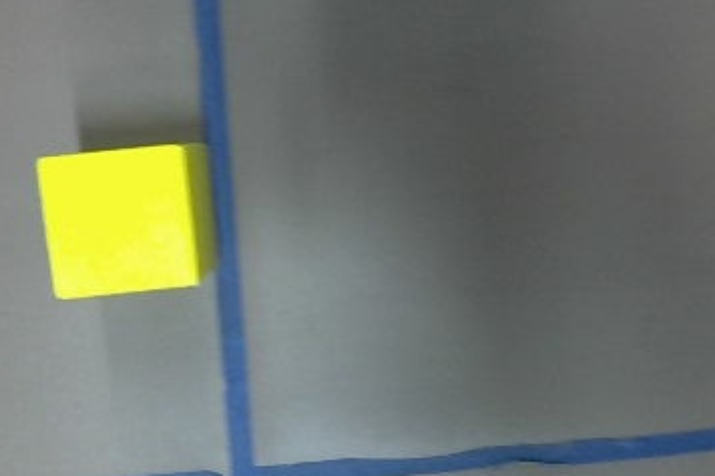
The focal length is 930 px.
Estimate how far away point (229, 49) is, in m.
0.36
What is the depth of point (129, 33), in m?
0.36
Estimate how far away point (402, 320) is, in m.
0.38
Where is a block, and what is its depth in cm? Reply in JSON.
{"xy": [125, 211], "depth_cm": 31.9}
